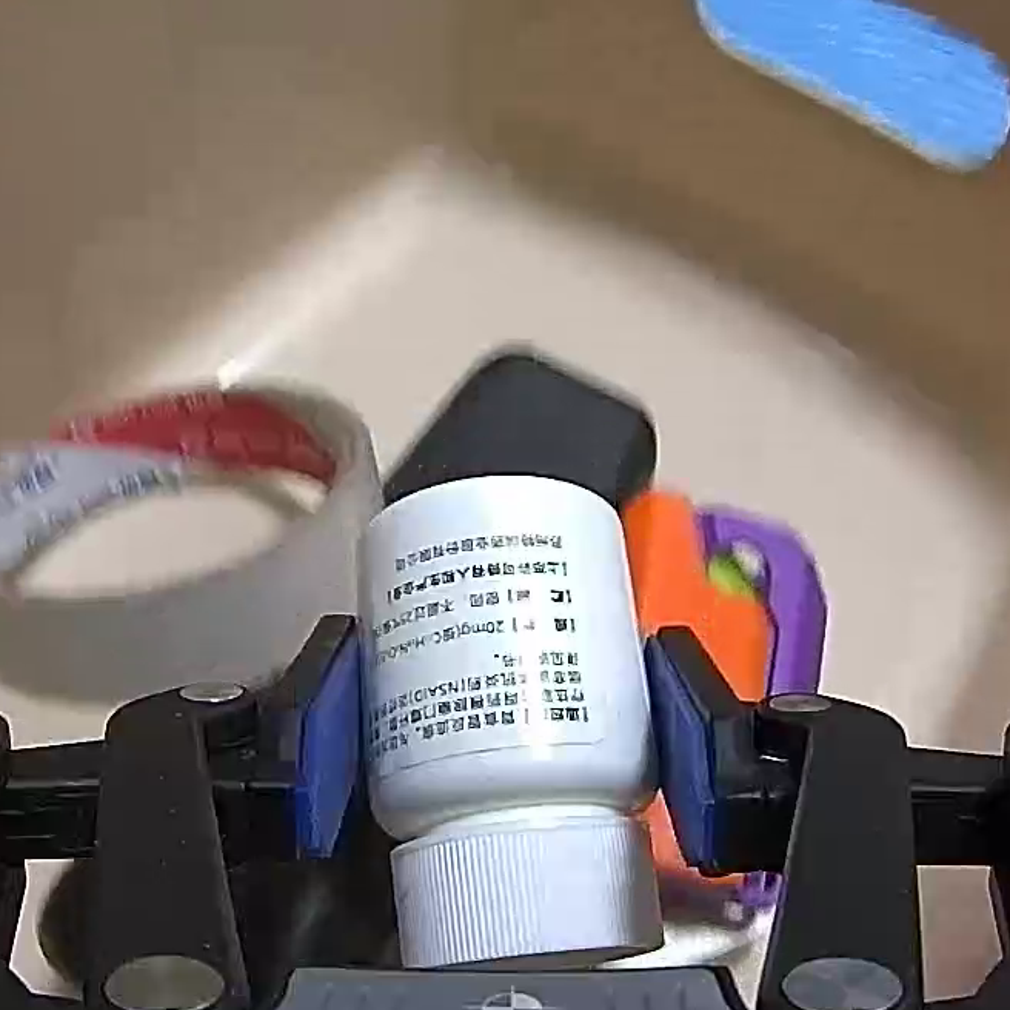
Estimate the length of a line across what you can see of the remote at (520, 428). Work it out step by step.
Actual size ≈ 5.0 cm
Endpoints: (426, 425), (654, 434)
Size in the image = √((654 - 426)² + (434 - 425)²) = 228 px
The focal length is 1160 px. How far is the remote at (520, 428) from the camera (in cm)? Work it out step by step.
Depth = focal length × actual size / size in the image = 1160 × 5.0 / 228 = 25.4 cm
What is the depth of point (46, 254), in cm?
20.8
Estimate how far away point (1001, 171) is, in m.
0.241
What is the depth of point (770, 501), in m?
0.261
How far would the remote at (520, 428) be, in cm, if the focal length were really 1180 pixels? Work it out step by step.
Depth = focal length × actual size / size in the image = 1180 × 5.0 / 228 = 25.9 cm
